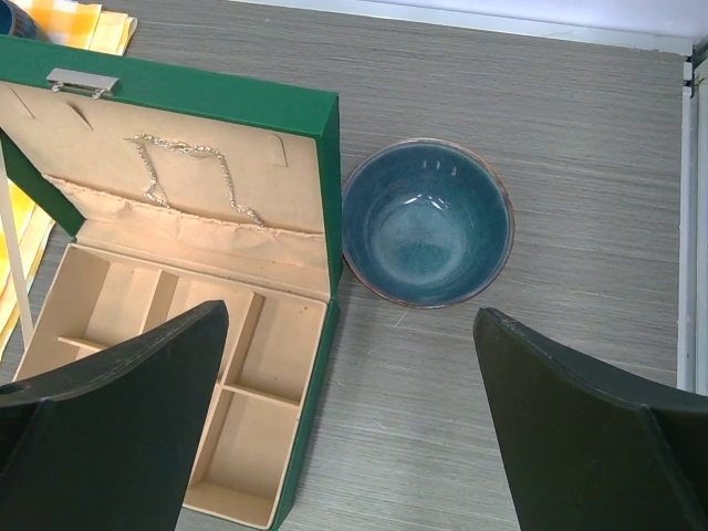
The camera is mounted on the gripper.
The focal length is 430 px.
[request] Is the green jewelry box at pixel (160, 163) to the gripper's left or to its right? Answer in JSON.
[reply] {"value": "left"}
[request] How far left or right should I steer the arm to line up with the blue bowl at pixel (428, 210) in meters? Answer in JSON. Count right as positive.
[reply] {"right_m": 0.068}
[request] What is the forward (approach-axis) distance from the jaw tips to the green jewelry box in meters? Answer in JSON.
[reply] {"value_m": 0.137}
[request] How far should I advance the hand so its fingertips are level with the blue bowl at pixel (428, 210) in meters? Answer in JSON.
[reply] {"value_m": 0.209}
